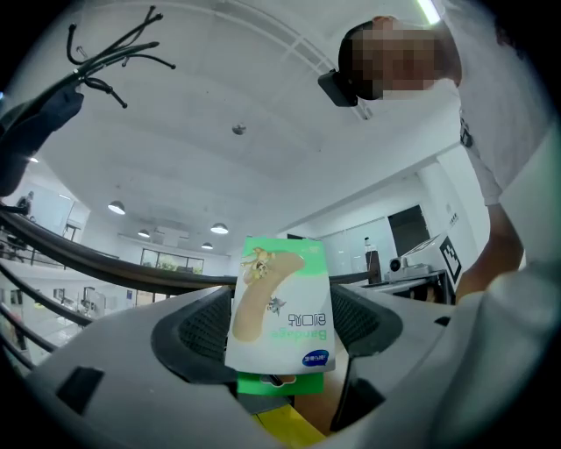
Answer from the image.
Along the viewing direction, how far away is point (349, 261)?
approximately 4.58 m
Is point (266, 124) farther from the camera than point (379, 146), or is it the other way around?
point (266, 124)
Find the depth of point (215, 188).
approximately 4.75 m
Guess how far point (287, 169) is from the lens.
approximately 4.14 m
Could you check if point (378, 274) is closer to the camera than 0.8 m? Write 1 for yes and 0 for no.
0
